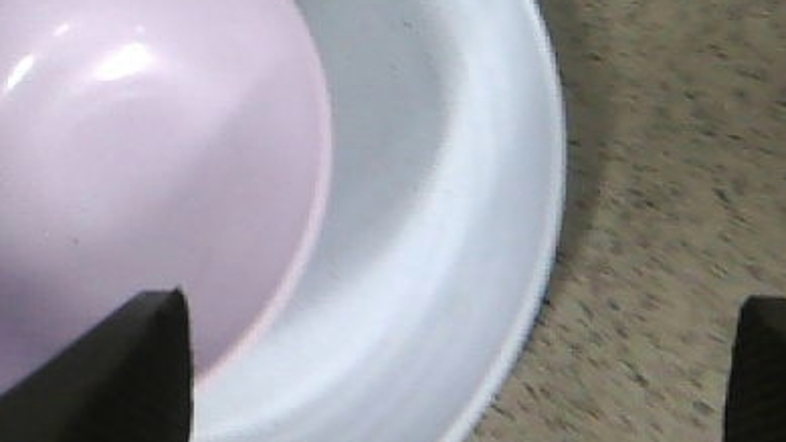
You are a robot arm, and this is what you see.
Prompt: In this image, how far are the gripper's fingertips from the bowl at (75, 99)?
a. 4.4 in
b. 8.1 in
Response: b. 8.1 in

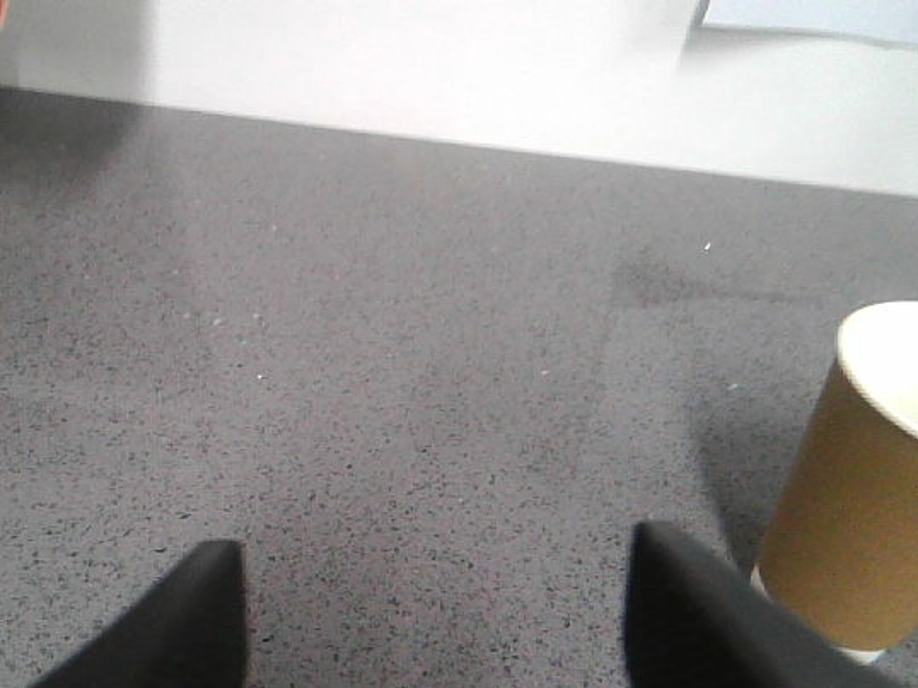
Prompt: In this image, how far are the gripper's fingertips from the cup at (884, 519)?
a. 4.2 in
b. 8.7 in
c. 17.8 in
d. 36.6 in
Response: b. 8.7 in

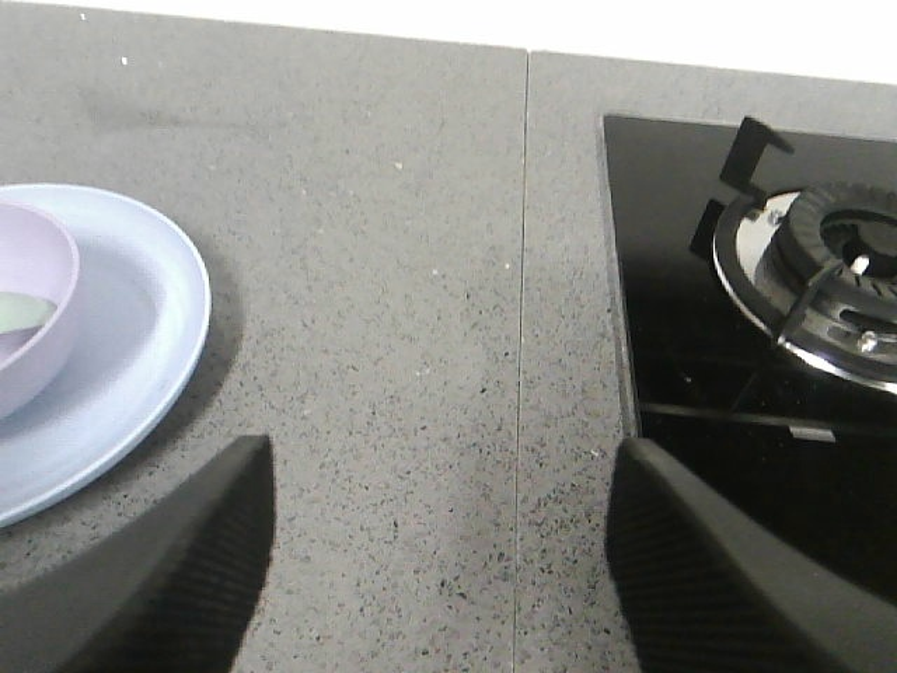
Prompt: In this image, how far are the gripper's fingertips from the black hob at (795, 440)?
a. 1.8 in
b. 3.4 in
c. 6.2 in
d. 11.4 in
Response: d. 11.4 in

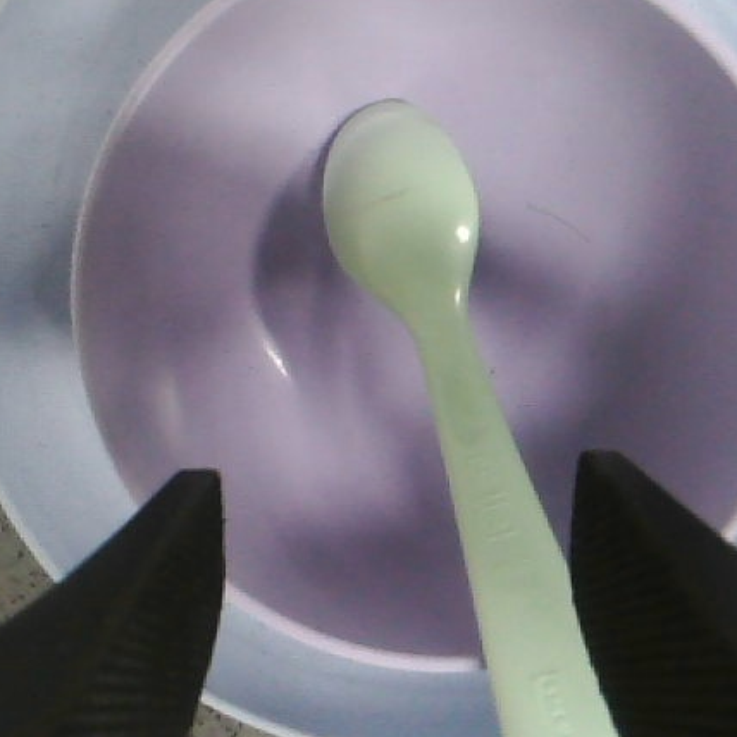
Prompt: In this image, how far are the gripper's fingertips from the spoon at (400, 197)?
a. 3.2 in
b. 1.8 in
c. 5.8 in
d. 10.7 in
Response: a. 3.2 in

